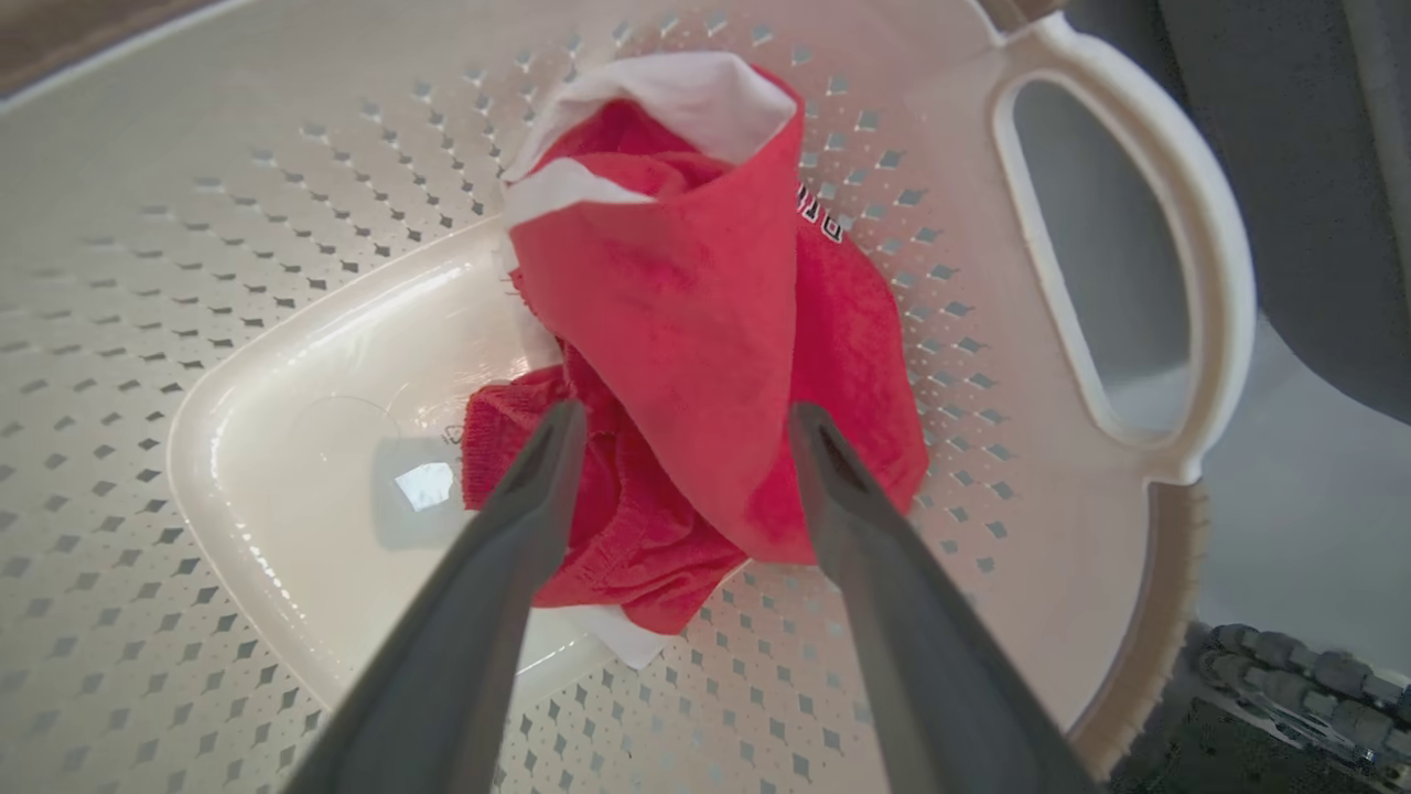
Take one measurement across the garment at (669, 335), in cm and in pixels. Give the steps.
Real size ≈ 15.6 cm
Edges: (465, 431), (855, 248)
Size in the image = √((855 − 465)² + (431 − 248)²) = 431 px
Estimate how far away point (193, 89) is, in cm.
10.1
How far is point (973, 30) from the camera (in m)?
0.114
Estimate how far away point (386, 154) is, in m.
0.159
